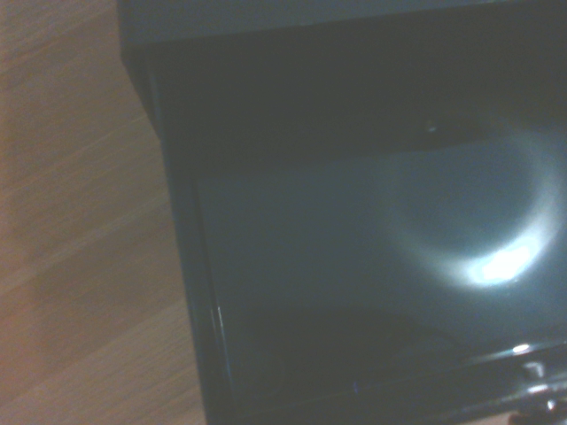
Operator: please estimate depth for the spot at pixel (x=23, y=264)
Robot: 0.266 meters.
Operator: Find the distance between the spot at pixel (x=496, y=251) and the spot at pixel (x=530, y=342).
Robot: 0.048 meters.
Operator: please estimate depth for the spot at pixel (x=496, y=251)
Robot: 0.283 meters.
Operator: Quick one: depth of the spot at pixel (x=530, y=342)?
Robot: 0.275 meters.
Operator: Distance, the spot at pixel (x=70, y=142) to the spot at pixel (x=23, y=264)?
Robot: 0.066 meters.
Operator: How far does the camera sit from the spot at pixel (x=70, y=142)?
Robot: 0.280 meters.
